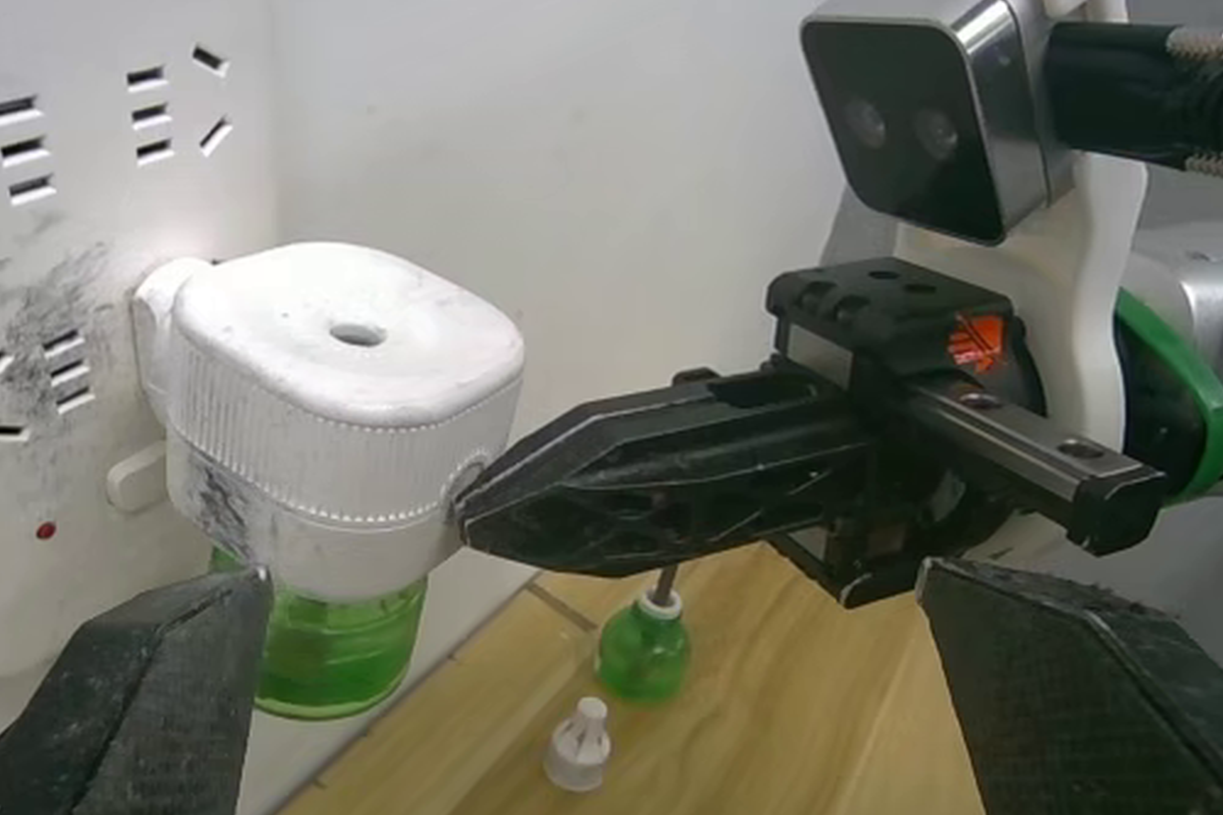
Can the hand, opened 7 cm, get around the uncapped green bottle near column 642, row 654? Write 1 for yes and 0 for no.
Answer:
1
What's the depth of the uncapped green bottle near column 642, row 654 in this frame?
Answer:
43.2 cm.
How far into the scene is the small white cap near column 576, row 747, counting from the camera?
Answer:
39.4 cm.
